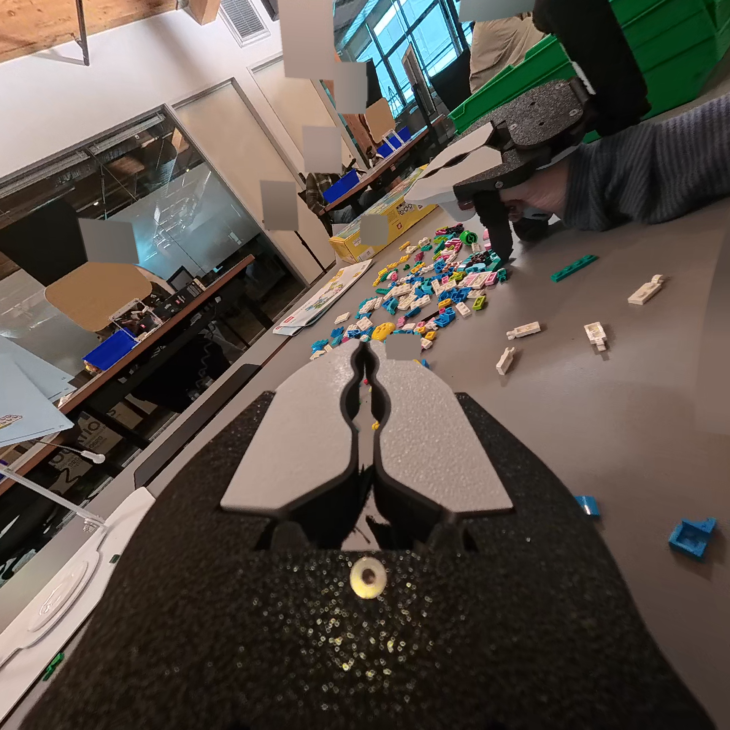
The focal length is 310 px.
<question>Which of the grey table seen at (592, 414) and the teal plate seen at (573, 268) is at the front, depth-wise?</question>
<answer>That's the grey table.</answer>
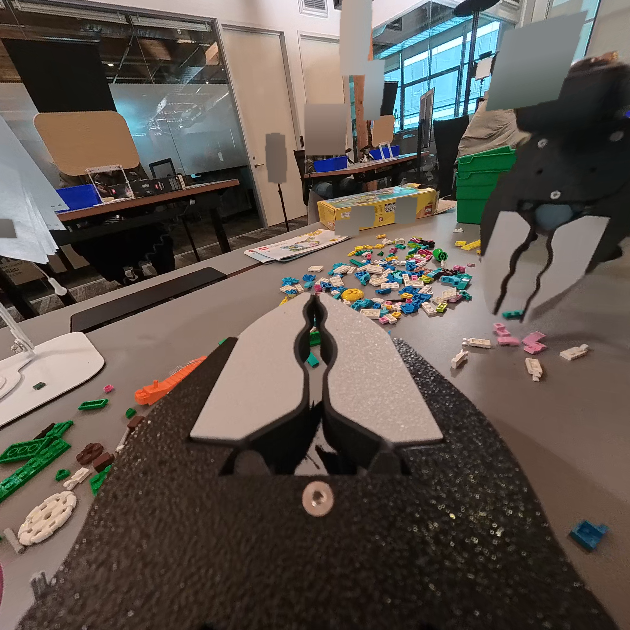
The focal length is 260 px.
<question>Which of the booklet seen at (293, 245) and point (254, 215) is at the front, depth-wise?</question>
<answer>That's the booklet seen at (293, 245).</answer>
